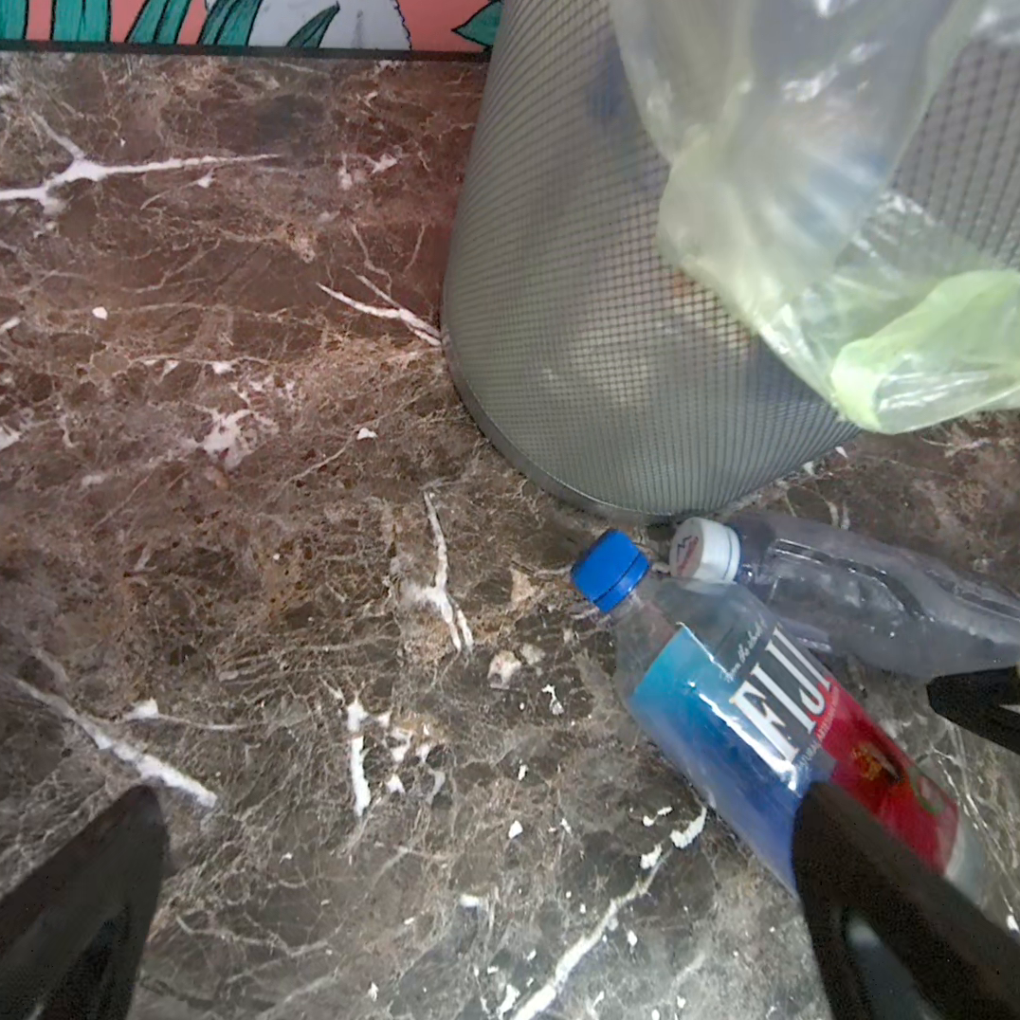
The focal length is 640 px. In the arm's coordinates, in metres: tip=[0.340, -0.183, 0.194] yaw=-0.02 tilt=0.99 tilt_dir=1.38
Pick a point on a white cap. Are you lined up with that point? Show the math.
White cap: pixel (703, 549)
Spot straight below the gripper: (346, 829)
Error right in the picture ≈ 0.146 m
Error up in the picture ≈ 0.102 m
Picture right, in the arm's axes = (cos(yaw), sin(yaw)) = (cos(-0.02), sin(-0.02)) = (1.000, -0.020)
Picture up, in the arm's axes = (-sin(yaw), cos(yaw)) = (0.020, 1.000)
Move = error right · picture right + error up · picture up = 0.146 · (1.000, -0.020) + 0.102 · (0.020, 1.000) = (0.148, 0.099) m
New position = tip + move = (0.340, -0.183) + (0.148, 0.099) = (0.488, -0.084) m
Distance to move = √(0.148² + 0.099²) = 0.178 m
Lined up (within 0.02 m)? 0.178 ≥ 0.02, so no
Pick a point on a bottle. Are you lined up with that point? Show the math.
Bottle: pixel (893, 608)
Spot straight below the gripper: (346, 829)
Error right in the picture ≈ 0.233 m
Error up in the picture ≈ 0.080 m
Picture right, in the arm's axes = (cos(yaw), sin(yaw)) = (cos(-0.02), sin(-0.02)) = (1.000, -0.020)
Picture up, in the arm's axes = (-sin(yaw), cos(yaw)) = (0.020, 1.000)
Move = error right · picture right + error up · picture up = 0.233 · (1.000, -0.020) + 0.080 · (0.020, 1.000) = (0.235, 0.075) m
New position = tip + move = (0.340, -0.183) + (0.235, 0.075) = (0.575, -0.108) m
Distance to move = √(0.235² + 0.075²) = 0.247 m
Lined up (within 0.02 m)? 0.247 ≥ 0.02, so no
